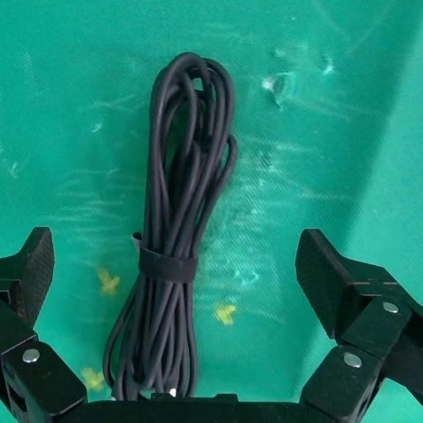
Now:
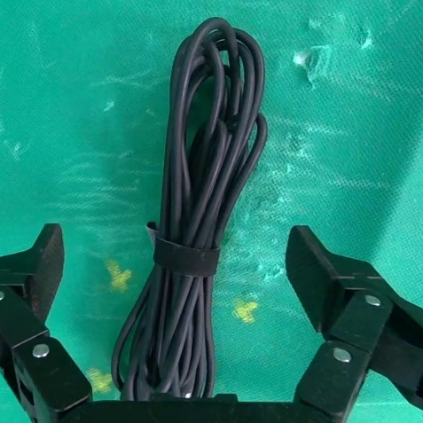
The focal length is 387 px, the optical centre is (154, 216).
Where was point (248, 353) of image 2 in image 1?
[228, 352]
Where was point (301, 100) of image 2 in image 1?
[270, 121]
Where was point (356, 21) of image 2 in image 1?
[318, 50]
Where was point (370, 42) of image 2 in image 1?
[331, 68]
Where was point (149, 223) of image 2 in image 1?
[134, 234]
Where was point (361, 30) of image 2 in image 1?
[322, 58]
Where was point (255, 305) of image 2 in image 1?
[234, 308]
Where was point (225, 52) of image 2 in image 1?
[199, 80]
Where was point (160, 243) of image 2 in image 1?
[144, 252]
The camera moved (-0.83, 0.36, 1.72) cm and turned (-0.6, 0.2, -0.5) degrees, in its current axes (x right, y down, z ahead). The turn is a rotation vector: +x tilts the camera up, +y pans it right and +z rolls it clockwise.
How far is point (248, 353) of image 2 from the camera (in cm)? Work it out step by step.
Same point in image 1: (228, 352)
Lens distortion: small
Corrected for the turn = (228, 352) rotated by (0.6, -0.2, 0.5) degrees = (225, 348)
Disparity in x = 225 - 248 = -23 px
Pixels from centre = 225 - 154 = 71 px
Depth = (focal length * move right - pixels from centre * move ahead) / disparity = (387 * (-0.83) - 71 * 1.72) / (-23) = (-321.21 - 122.12) / (-23) = -443.33 / (-23) = 19.3 cm
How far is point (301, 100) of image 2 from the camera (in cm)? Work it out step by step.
Same point in image 1: (270, 121)
Lens distortion: small
Corrected for the turn = (270, 121) rotated by (0.6, -0.2, 0.5) degrees = (270, 118)
Disparity in x = 270 - 301 = -31 px
Pixels from centre = 270 - 154 = 116 px
Depth = (focal length * move right - pixels from centre * move ahead) / disparity = (387 * (-0.83) - 116 * 1.72) / (-31) = (-321.21 - 199.52) / (-31) = -520.73 / (-31) = 16.8 cm
